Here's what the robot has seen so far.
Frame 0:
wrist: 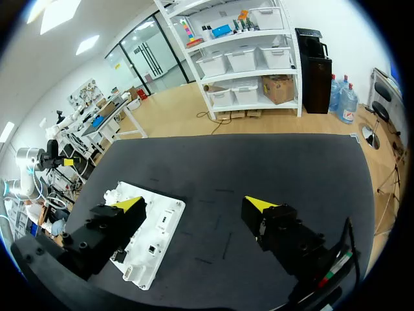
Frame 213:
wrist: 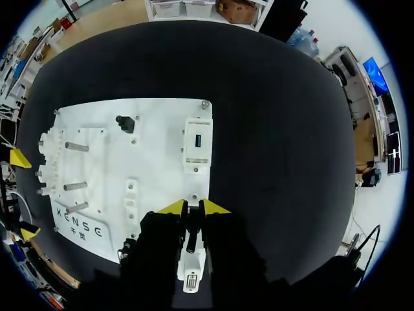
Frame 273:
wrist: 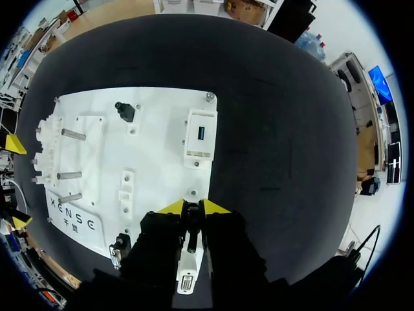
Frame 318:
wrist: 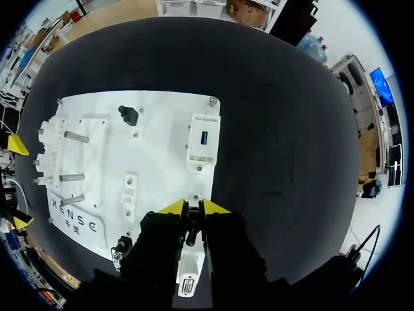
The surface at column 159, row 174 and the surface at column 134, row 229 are seventy-nine millimetres apart.
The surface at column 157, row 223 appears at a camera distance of seventy-six millimetres.
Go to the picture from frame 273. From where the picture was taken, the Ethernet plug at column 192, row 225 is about ninety-one millimetres away.
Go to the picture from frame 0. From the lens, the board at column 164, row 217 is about two hundred sixty-nine millimetres away.
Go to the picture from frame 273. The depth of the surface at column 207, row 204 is ninety-eight millimetres.
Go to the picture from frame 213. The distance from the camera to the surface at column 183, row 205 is ninety-seven millimetres.
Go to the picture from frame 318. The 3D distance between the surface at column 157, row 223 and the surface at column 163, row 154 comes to eighty-one millimetres.
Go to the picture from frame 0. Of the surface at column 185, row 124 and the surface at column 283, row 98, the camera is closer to the surface at column 283, row 98.
